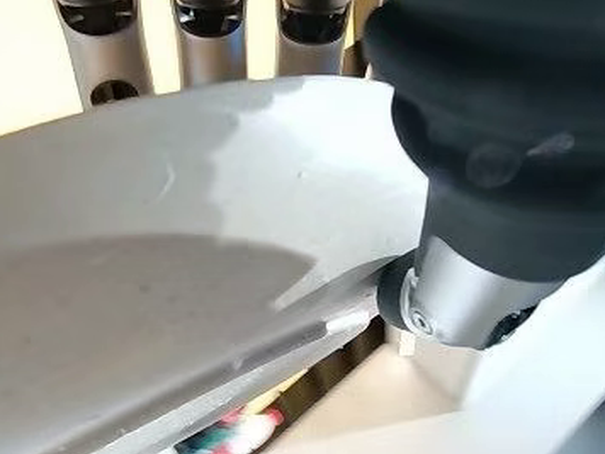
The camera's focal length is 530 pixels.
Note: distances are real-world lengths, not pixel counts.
| point [349, 192] / point [544, 152] distance | 1.6 inches |
| point [491, 337] depth estimate | 4.5 inches |
| point [544, 152] vs point [113, 424] farther | point [113, 424] |
| distance between point [113, 424] and point [77, 269] | 1.5 inches |
| Euclidean distance point [491, 337] to point [510, 220] | 1.9 inches |
| depth to point [349, 192] | 4.0 inches |
| measured depth of point [77, 269] | 2.9 inches |
